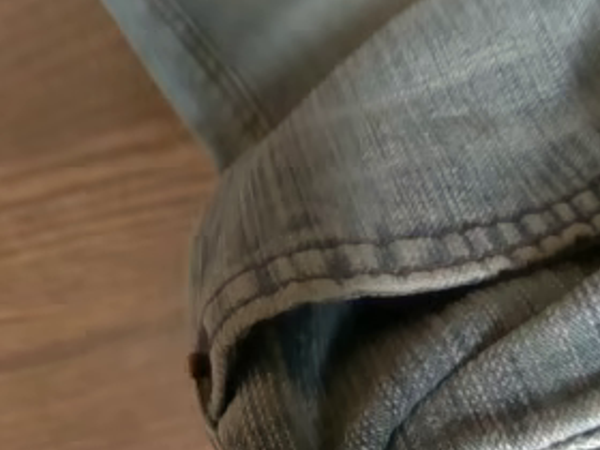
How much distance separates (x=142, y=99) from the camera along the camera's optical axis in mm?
247

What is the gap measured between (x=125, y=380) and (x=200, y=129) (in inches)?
4.45

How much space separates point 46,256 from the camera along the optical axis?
0.269 meters

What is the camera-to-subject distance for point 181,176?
25.8cm

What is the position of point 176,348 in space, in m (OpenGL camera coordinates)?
(-0.050, -0.051, -0.287)

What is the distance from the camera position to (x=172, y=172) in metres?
0.257

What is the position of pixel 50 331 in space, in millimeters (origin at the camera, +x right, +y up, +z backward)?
(-98, -43, -283)

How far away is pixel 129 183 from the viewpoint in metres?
0.259

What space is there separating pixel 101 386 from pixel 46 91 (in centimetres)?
12.2

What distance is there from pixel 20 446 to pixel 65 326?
6.7cm

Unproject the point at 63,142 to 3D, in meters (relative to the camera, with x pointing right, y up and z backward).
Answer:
(-0.081, 0.028, -0.252)

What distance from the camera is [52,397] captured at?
0.296 metres

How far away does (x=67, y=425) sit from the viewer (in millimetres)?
302

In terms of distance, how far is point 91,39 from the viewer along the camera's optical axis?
0.785 ft

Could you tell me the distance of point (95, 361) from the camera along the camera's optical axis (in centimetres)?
28.9
